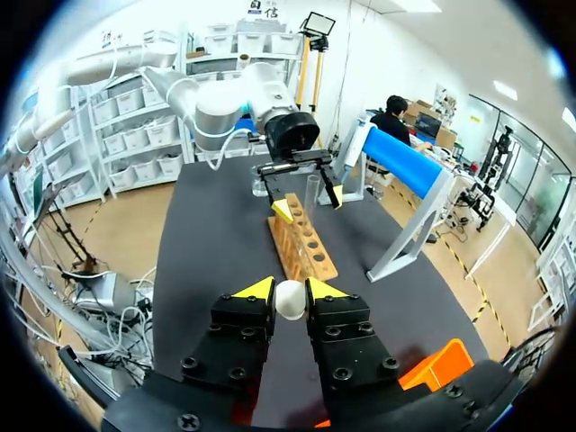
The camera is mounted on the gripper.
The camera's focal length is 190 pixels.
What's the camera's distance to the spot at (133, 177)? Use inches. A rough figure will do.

about 65 in

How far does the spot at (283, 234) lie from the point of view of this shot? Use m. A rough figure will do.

about 0.41 m

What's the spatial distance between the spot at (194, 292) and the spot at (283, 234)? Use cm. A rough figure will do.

about 23 cm

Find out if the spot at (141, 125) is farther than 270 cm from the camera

no

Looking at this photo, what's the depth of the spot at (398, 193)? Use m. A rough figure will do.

about 2.18 m

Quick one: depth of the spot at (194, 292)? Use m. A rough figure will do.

about 0.33 m

